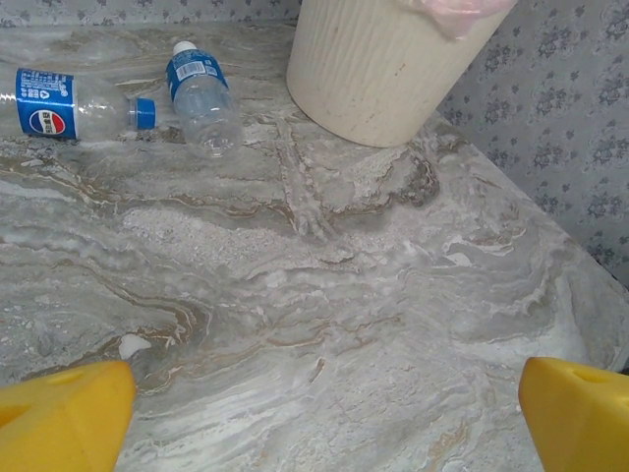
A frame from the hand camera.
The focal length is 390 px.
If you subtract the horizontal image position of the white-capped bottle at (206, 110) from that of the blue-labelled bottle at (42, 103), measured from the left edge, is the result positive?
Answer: no
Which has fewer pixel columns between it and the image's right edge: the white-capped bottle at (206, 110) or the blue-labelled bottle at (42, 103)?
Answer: the white-capped bottle
